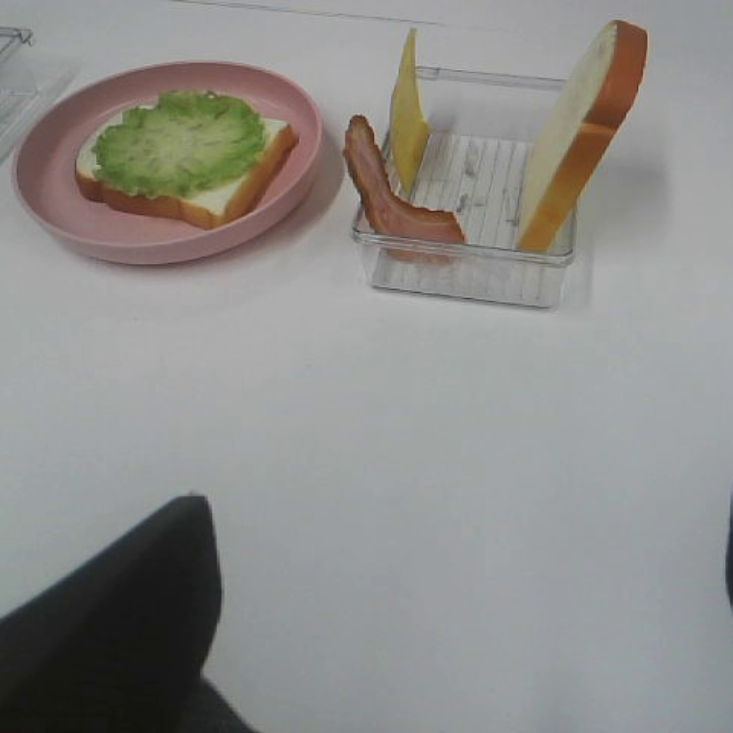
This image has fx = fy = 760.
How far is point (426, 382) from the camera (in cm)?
43.6
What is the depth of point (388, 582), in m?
0.360
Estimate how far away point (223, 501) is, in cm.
38.7
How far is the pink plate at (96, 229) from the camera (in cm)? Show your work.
Physical size ≈ 19.8 cm
Edge pixels: (16, 185), (321, 141)
Size in the image = √((321 - 16)² + (185 - 141)²) = 308 px
Depth = focal length · physical size / size in the image = 760 · 19.8 / 308 = 48.9 cm
